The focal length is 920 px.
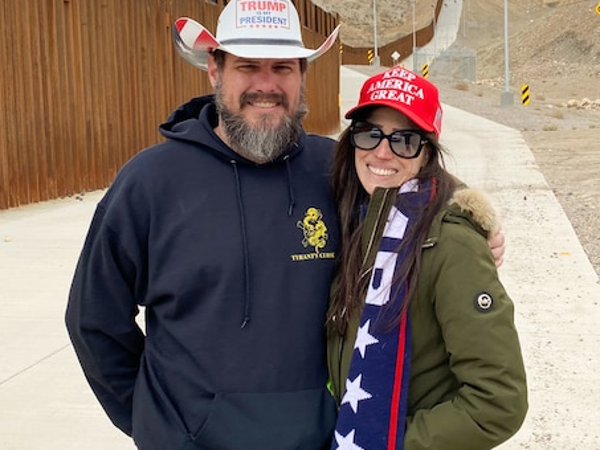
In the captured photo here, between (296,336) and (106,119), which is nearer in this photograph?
(296,336)

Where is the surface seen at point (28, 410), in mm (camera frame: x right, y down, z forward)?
(-1366, 934, 4744)

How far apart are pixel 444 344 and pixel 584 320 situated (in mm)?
4775

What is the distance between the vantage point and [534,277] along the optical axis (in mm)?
7755

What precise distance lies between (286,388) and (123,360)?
435 millimetres

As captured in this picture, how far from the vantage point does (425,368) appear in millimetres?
1928

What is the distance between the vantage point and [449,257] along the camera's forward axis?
1.85m

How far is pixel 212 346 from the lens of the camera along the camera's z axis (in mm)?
1943

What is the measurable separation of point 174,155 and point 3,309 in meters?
5.07

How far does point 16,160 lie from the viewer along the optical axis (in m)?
12.5

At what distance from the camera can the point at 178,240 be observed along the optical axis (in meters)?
1.99

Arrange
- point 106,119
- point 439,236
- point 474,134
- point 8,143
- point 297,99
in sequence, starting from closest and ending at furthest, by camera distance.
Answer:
point 439,236
point 297,99
point 8,143
point 106,119
point 474,134

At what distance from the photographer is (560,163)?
64.6ft

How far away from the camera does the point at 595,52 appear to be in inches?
2555

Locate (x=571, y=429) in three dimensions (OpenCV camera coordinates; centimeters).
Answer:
(131, 99, 444)

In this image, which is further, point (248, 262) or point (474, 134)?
point (474, 134)

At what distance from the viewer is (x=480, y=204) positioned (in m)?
1.92

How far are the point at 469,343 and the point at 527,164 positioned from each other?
1656cm

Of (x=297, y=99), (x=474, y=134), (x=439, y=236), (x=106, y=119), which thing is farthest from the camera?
(x=474, y=134)

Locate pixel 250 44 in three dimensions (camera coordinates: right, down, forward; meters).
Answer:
(-0.12, -0.43, 2.18)

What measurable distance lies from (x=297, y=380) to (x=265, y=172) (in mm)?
473

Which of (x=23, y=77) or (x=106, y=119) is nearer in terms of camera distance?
(x=23, y=77)

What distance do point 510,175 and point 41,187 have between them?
7.84 m
